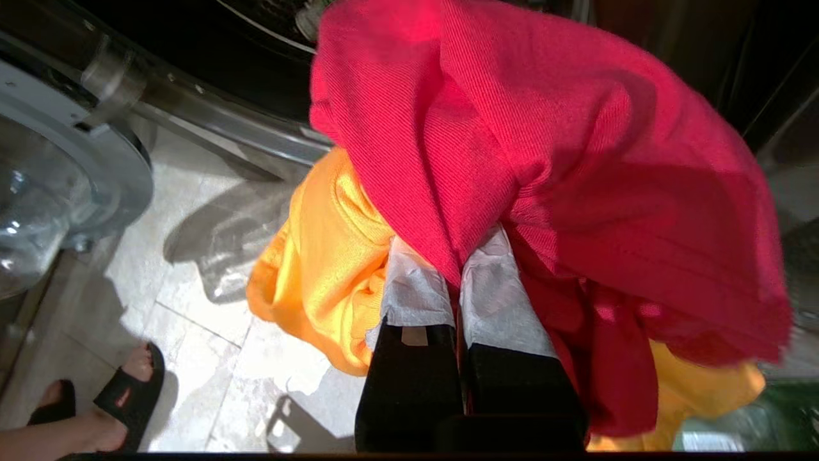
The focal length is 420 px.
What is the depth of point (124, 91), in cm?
49.0
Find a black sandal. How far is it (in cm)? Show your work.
Location: (135, 412)
Edge pixels: (106, 385), (155, 405)
Apparent size = √((155 - 106)² + (405 - 385)²) = 53 px
Physical size ≈ 11.9 cm
Distance = focal length × physical size / apparent size = 420 × 11.9 / 53 = 94.3 cm
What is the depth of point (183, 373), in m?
0.99
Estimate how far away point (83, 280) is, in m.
1.23
